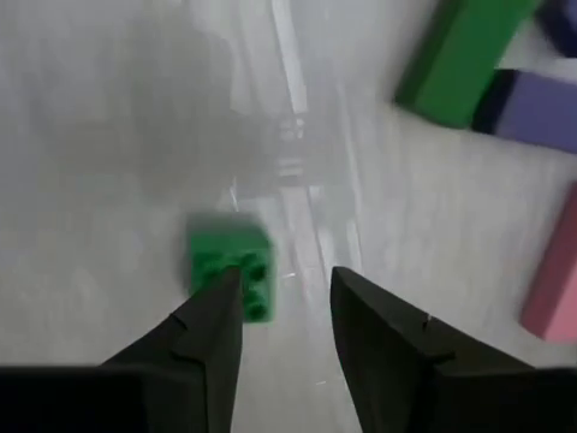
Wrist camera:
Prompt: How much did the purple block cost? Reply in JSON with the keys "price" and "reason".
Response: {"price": null, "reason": "I can't tell what the purple block cost from a photo."}

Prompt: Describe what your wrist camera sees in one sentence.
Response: Dark gripper fingers reach over a pale grey, streaky surface with a small green block near the left finger and green, purple and pink blocks toward the right.

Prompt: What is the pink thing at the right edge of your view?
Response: A pink block, partly out of view.

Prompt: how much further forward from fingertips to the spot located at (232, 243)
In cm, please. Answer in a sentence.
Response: Counting only the direction the gripper points, the spot located at (232, 243) is ahead of the jaw tips by 3.6 cm.

